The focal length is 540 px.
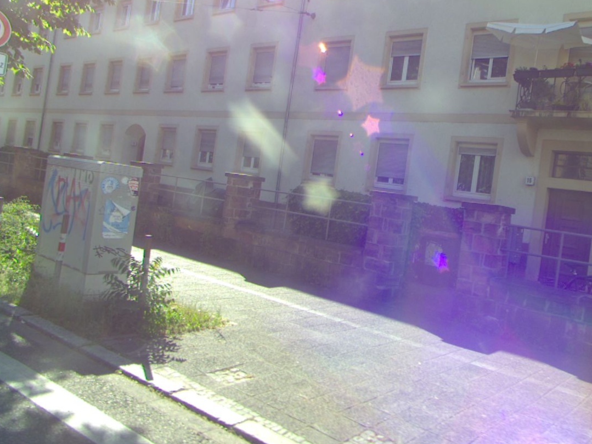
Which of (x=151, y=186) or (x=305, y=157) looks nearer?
(x=151, y=186)

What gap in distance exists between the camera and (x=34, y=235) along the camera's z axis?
7.39 metres

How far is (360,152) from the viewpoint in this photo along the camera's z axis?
1641 cm

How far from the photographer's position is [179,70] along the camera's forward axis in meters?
24.1

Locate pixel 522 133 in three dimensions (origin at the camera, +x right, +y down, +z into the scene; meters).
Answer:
(5.30, -1.99, 12.01)

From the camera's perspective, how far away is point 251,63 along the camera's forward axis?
20406 millimetres

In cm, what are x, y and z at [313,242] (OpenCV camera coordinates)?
(32, 34, 918)

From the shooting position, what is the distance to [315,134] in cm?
1778

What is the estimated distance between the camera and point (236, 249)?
1065 centimetres

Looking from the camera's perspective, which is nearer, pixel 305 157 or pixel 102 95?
pixel 305 157

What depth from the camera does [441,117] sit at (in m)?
14.4

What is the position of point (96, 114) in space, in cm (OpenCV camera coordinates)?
(-976, -518, 2870)

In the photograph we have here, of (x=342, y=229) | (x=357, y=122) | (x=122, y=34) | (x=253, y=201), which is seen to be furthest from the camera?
(x=122, y=34)

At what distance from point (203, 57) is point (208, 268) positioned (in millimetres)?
15032

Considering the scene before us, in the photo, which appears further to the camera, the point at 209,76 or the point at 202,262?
the point at 209,76

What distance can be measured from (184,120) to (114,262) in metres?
17.3

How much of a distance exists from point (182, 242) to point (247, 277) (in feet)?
10.7

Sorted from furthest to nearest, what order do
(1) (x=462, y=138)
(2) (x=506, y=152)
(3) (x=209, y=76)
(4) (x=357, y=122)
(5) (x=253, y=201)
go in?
(3) (x=209, y=76)
(4) (x=357, y=122)
(1) (x=462, y=138)
(2) (x=506, y=152)
(5) (x=253, y=201)

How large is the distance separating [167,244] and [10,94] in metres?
30.3

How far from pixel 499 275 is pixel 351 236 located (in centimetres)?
297

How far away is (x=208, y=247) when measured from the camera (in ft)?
36.7

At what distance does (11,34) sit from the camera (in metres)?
8.93

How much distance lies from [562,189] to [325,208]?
617cm
